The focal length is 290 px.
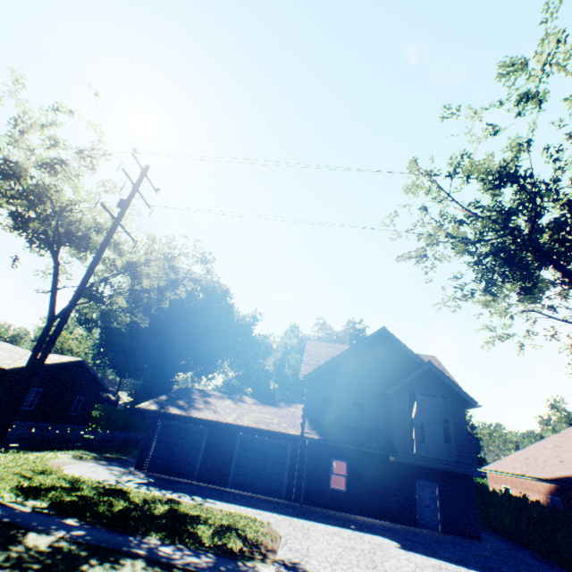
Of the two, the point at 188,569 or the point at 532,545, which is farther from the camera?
the point at 532,545

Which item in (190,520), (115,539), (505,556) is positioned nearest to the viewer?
(115,539)

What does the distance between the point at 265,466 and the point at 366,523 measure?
6.21 meters

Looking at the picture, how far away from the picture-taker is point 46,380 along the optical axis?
24.2 meters

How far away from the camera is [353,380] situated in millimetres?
19531

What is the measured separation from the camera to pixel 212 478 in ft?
57.3

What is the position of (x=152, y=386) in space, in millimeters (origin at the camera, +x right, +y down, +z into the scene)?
(-20250, 15238, 43344)

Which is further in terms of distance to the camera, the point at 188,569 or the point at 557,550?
the point at 557,550

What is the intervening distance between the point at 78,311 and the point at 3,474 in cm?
3463

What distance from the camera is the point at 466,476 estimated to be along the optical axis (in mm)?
16547

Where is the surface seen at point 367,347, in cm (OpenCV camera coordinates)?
(587, 439, 2053)

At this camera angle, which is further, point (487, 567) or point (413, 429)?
point (413, 429)

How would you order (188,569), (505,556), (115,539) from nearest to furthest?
(188,569), (115,539), (505,556)

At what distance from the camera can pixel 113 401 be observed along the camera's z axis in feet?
196

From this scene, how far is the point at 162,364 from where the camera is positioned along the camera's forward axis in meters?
41.4

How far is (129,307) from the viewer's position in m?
19.8

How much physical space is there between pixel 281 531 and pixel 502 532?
15.3 meters

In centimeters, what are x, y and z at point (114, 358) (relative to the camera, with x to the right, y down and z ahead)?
(-2390, 1017, 3994)

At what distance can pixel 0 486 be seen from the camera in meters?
10.7

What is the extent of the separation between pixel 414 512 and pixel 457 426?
531 centimetres

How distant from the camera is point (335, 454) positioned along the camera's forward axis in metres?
17.6

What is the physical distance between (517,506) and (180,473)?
19.3 metres

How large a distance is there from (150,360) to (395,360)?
34.5 m
